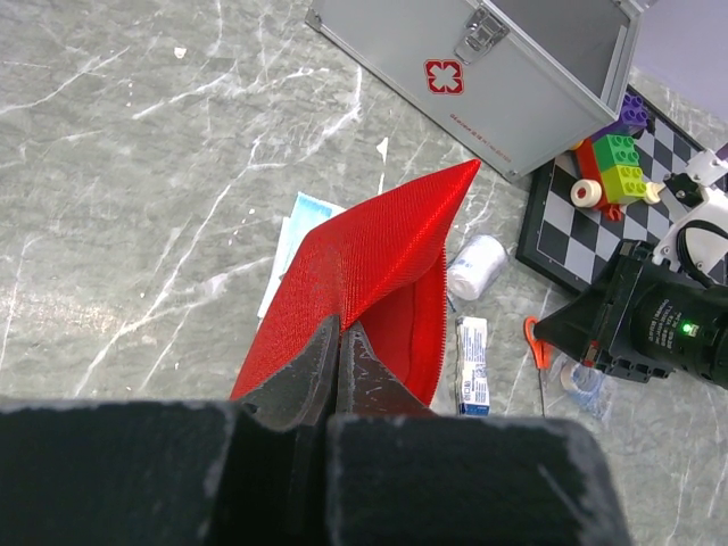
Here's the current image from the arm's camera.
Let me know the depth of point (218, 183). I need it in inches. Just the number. 13
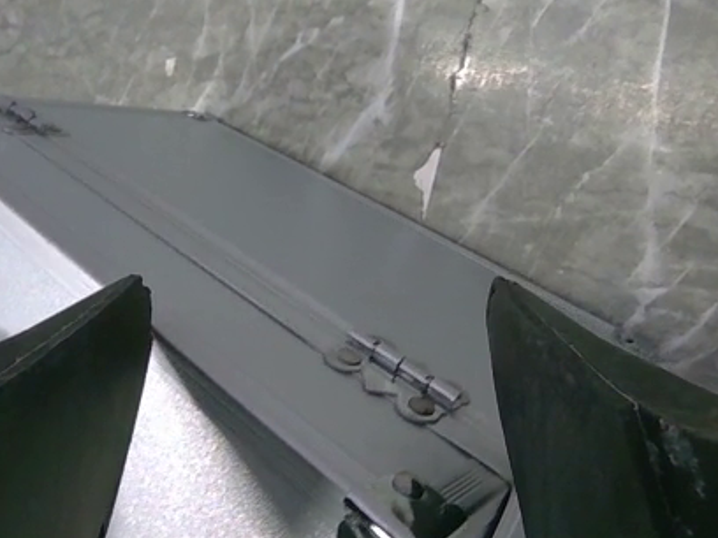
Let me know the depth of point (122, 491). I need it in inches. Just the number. 6
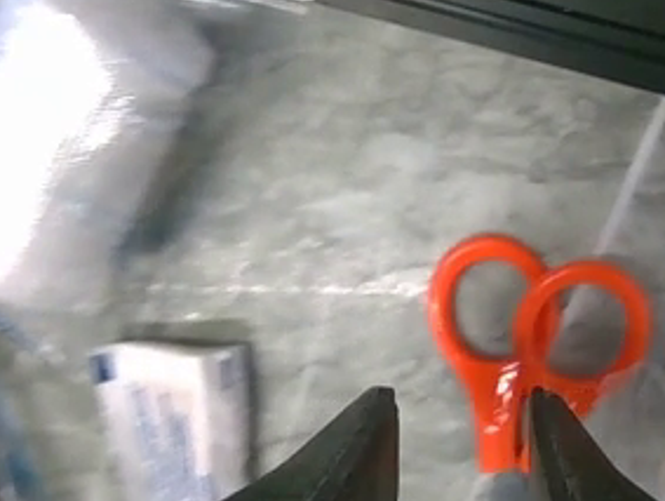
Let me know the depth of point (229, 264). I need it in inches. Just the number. 7
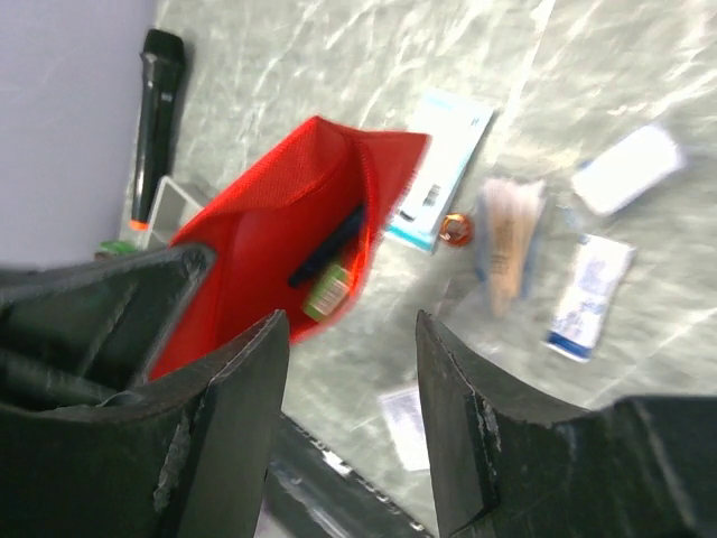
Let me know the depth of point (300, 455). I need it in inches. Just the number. 18
